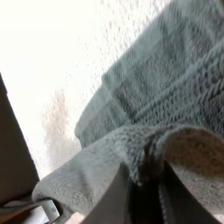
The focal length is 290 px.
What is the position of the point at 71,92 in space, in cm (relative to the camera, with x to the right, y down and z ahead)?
(-5.3, -2.6, 38.4)

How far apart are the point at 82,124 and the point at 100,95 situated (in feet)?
0.25

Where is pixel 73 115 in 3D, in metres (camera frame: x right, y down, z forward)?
(-0.052, 0.005, 0.401)

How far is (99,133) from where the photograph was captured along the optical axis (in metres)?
0.35

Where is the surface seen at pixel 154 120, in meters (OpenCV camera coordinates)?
(0.036, 0.007, 0.250)

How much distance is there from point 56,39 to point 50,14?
31mm

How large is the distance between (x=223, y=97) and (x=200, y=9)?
0.183 ft

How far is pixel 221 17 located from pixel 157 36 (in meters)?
0.06

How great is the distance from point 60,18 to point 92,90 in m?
0.10

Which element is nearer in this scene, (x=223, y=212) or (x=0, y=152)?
(x=223, y=212)

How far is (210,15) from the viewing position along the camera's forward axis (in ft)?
0.57

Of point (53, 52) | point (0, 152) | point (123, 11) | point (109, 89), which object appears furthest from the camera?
point (0, 152)

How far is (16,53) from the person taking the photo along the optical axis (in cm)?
55.6

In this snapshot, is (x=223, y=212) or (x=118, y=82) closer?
(x=223, y=212)

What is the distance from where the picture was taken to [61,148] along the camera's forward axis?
48.4cm

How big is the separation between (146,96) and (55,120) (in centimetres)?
25.3

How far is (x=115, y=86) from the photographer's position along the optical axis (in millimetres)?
289

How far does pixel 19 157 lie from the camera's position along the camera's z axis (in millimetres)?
1141

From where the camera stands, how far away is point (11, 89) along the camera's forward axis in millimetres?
673

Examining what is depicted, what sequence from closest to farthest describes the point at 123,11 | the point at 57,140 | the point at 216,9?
the point at 216,9
the point at 123,11
the point at 57,140

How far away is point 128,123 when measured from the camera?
0.940 ft

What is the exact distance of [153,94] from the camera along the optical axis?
245 millimetres

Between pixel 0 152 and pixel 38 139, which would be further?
pixel 0 152
